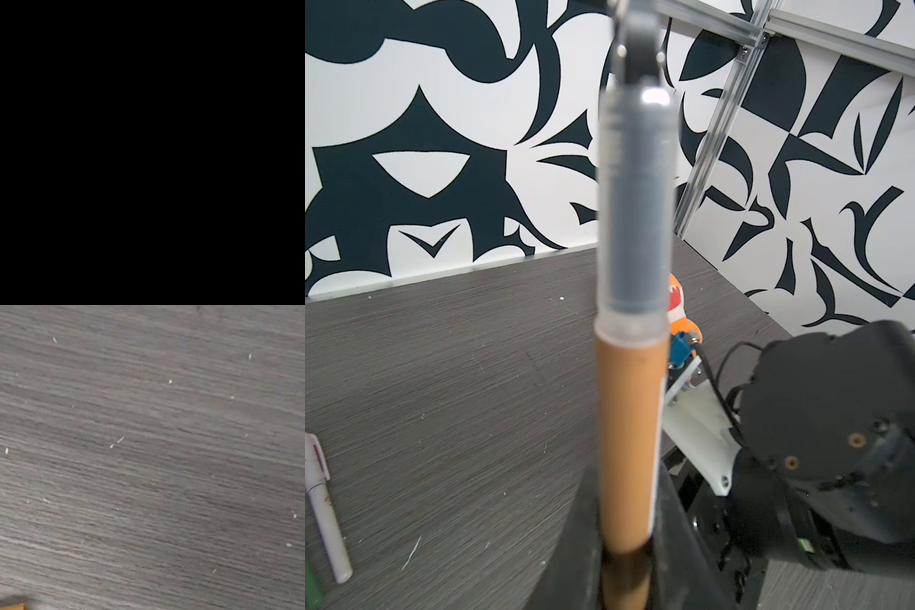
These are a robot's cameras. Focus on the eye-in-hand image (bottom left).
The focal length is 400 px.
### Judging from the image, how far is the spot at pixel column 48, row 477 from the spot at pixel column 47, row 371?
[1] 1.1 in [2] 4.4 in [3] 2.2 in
3

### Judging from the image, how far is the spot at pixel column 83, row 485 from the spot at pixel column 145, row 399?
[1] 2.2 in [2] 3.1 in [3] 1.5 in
1

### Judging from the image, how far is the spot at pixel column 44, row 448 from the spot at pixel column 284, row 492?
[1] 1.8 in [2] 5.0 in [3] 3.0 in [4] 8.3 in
2

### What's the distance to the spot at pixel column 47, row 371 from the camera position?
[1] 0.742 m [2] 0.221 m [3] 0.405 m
2

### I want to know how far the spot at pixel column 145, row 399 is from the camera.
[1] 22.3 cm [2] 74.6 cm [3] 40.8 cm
1

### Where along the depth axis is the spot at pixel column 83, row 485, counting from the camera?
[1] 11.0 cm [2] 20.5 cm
2

